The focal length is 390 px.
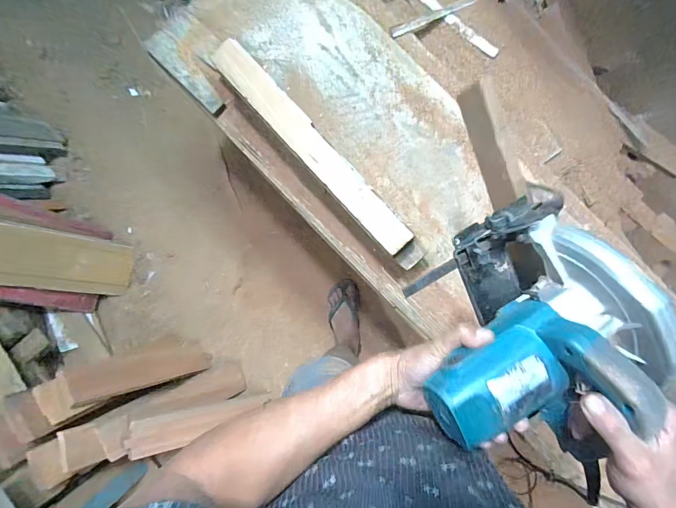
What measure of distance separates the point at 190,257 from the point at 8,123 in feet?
2.244

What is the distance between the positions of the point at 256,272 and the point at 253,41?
836 mm

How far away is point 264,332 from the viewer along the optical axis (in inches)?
58.99

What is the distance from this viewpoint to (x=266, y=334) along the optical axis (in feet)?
4.909

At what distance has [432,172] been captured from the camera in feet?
2.618

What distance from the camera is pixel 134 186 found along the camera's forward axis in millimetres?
1574

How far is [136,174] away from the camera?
157.7cm

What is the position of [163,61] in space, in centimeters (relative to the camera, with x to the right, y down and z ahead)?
(-34.3, -37.8, 86.1)

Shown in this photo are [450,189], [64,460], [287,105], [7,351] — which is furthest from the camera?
[7,351]

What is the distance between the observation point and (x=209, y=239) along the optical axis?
1559 millimetres

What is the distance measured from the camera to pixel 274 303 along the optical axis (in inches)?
59.13

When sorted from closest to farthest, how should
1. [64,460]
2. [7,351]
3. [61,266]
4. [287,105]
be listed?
[287,105] → [64,460] → [7,351] → [61,266]

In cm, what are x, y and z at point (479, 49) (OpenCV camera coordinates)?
(31.0, -43.5, 85.8)

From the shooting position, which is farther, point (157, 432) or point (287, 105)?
point (157, 432)

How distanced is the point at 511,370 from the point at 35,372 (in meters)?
1.488

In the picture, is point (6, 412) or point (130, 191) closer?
point (6, 412)

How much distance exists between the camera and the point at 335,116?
836mm

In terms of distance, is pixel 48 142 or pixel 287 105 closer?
pixel 287 105

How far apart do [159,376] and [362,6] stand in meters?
1.253

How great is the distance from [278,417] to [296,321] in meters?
1.110

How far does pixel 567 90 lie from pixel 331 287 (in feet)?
3.061

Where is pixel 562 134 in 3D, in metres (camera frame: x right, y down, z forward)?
(0.510, -0.266, 0.860)

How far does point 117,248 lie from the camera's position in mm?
1532
